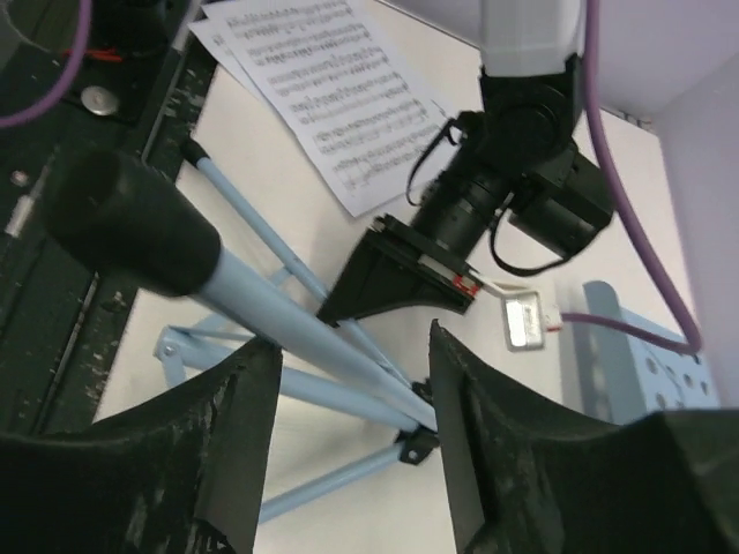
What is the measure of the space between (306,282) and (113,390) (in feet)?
0.568

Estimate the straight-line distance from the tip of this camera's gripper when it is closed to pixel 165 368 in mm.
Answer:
168

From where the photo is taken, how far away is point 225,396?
9.4 cm

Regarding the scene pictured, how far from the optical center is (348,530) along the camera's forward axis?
373 mm

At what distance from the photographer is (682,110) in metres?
0.772

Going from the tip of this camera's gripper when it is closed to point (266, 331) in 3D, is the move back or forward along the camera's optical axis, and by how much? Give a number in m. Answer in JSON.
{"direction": "back", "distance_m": 0.033}

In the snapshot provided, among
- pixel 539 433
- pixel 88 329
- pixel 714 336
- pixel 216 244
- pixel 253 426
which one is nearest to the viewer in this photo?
pixel 539 433

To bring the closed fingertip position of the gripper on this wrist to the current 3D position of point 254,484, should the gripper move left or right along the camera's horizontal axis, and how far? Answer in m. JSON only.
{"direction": "left", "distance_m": 0.024}

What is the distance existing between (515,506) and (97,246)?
0.239 ft

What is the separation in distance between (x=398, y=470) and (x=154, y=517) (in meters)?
0.375

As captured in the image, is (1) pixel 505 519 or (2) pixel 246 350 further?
(2) pixel 246 350

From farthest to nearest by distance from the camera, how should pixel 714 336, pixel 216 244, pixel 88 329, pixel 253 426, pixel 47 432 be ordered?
pixel 714 336, pixel 88 329, pixel 47 432, pixel 253 426, pixel 216 244

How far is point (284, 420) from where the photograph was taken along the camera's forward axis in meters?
0.385

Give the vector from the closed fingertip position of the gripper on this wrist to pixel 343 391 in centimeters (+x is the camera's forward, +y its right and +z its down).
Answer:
(16.8, -1.4, 5.9)

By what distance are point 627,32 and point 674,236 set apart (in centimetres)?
32.2

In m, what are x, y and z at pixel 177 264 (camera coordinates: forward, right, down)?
(0.080, -0.035, -0.003)

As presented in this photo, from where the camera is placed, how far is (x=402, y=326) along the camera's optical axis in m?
0.461

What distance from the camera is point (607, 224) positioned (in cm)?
33.3

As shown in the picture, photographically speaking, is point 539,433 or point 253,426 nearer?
point 539,433

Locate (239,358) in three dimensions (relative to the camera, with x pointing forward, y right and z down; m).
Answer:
(0.117, -0.034, 0.020)

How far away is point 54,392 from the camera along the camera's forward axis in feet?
1.088

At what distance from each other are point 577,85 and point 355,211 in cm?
26.3

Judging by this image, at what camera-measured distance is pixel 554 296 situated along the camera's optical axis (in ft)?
1.828

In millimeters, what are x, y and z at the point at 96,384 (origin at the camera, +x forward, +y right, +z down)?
(344, -212, 81)

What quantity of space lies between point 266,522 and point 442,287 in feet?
0.731

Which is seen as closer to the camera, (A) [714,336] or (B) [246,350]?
(B) [246,350]

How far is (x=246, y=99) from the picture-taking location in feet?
1.592
